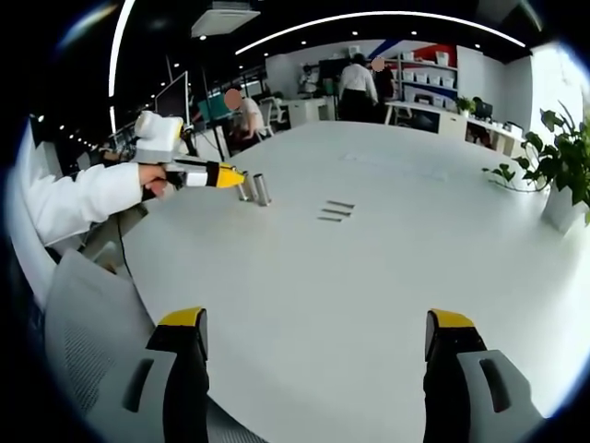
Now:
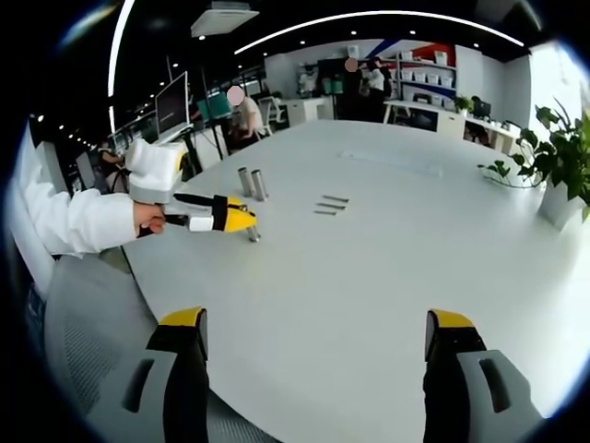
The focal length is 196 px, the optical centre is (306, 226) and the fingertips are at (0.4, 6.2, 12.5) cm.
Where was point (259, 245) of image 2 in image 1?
[262, 249]
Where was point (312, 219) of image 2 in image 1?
[317, 225]
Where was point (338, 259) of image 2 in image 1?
[344, 268]
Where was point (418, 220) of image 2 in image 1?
[423, 226]
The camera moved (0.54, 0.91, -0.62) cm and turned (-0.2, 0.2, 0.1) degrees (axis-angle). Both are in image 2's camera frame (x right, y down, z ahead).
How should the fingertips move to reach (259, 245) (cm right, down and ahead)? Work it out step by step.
Same point in image 1: (262, 249)
Lens distortion: small
Corrected for the turn = (262, 249) rotated by (0.2, -0.2, -0.1) degrees = (261, 248)
Parallax in y = 248 - 245 = 3 px, too small to triangulate
Depth by eye ≈ 29.6 cm
Right of the camera = (x - centre x) · depth / focal length = (259 - 306) · 29.6 / 196 = -7.1 cm
Down from the camera = (y - centre y) · depth / focal length = (245 - 226) · 29.6 / 196 = 2.9 cm
Offset = (right, down, depth) - fingertips = (-7.1, 2.9, 29.6) - (0.4, 6.2, 12.5) = (-7.5, -3.3, 17.1) cm
Between the fingers? no
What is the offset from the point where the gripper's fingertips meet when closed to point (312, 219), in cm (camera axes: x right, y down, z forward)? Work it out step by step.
Same point in image 1: (317, 225)
Lens distortion: small
Corrected for the turn = (317, 225) rotated by (0.2, -0.2, -0.1) degrees = (316, 224)
Parallax in y = 224 - 219 = 5 px, too small to triangulate
Depth by eye ≈ 32.8 cm
Right of the camera = (x - centre x) · depth / focal length = (312 - 306) · 32.8 / 196 = 1.0 cm
Down from the camera = (y - centre y) · depth / focal length = (219 - 226) · 32.8 / 196 = -1.2 cm
Offset = (right, down, depth) - fingertips = (1.0, -1.2, 32.8) - (0.4, 6.2, 12.5) = (0.6, -7.4, 20.3) cm
Between the fingers? no
